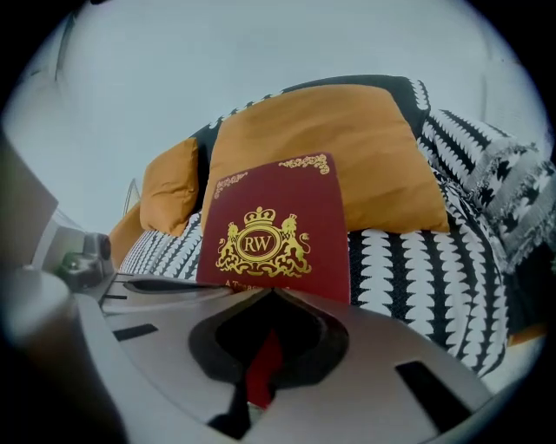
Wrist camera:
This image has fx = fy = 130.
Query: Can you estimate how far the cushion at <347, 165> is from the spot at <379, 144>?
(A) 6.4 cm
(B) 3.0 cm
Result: A
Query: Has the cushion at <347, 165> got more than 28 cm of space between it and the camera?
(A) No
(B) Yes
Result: A
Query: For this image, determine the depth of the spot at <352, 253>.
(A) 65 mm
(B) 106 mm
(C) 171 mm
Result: C
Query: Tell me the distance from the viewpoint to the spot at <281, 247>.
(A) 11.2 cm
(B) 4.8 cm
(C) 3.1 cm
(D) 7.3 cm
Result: A
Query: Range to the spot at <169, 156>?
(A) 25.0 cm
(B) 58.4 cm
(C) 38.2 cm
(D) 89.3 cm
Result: C
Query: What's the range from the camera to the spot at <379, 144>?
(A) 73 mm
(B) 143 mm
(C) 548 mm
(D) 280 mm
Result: B
